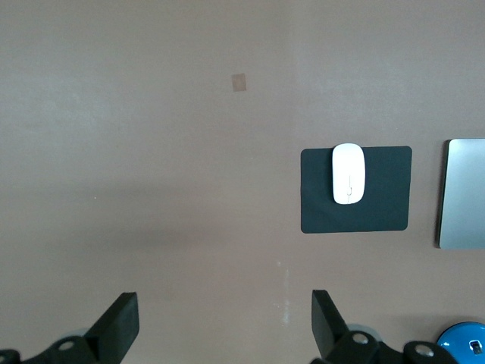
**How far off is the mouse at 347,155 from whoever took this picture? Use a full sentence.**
The camera sees the mouse at 347,155 at a depth of 52.8 cm.

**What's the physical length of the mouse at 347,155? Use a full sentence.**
The maximum extent of the mouse at 347,155 is roughly 10.9 cm.

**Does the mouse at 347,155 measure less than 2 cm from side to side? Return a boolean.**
False

